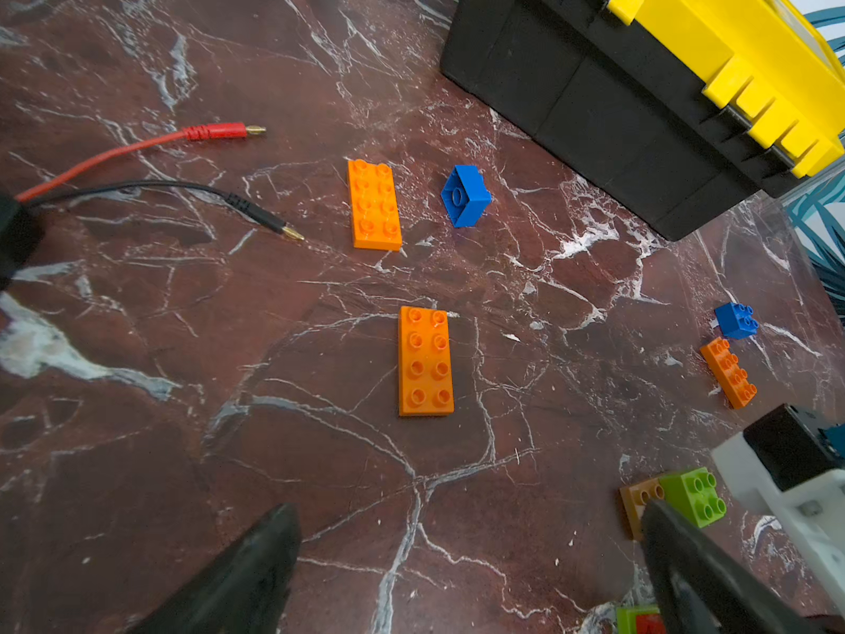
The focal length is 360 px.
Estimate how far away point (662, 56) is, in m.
0.28
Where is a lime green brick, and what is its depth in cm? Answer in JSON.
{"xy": [689, 490], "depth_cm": 24.7}
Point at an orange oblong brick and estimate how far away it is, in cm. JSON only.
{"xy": [718, 355], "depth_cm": 36.4}
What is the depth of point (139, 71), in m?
0.22
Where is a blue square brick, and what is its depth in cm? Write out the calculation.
Position in the image: (465, 192)
Edges: (453, 171), (477, 220)
Apparent size = √((477 − 453)² + (220 − 171)²) = 55 px
Real size ≈ 4.1 cm
Distance from the camera = focal length × real size ÷ apparent size = 360 × 4.1 ÷ 55 = 26.8 cm
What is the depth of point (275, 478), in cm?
17.2
